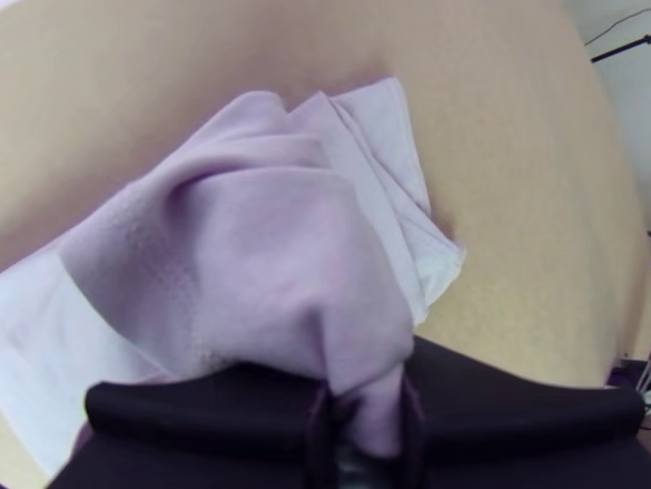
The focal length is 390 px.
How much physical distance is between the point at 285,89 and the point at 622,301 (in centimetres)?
56.9

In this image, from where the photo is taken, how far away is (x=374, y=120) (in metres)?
0.26

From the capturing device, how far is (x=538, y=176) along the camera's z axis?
37.3cm

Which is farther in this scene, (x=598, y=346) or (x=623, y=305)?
(x=623, y=305)

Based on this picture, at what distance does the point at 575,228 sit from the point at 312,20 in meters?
0.38

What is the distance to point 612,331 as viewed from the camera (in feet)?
1.46

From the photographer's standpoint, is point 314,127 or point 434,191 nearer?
point 314,127

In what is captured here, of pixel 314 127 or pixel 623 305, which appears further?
pixel 623 305

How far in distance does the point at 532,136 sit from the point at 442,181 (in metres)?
0.16

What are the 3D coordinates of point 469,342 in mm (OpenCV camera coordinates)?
(124, 87, 314)

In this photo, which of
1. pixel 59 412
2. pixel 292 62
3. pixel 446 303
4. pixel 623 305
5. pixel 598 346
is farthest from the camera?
pixel 623 305

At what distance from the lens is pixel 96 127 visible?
0.20 metres

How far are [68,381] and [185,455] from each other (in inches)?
8.19

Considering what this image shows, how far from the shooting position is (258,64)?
0.25 m

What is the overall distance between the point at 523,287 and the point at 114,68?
403 millimetres

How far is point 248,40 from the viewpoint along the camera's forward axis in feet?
0.81

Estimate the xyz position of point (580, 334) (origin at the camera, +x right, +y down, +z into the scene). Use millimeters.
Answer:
(318, 119, 399)

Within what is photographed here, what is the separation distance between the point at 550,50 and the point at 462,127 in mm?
260

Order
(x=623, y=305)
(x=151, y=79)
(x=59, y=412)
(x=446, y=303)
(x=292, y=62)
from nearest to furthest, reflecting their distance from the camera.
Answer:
(x=59, y=412) < (x=151, y=79) < (x=292, y=62) < (x=446, y=303) < (x=623, y=305)

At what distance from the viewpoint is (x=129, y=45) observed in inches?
8.31

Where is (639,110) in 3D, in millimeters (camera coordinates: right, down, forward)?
(1228, -528, 1075)

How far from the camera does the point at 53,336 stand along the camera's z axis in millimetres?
186

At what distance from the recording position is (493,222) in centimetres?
33.6
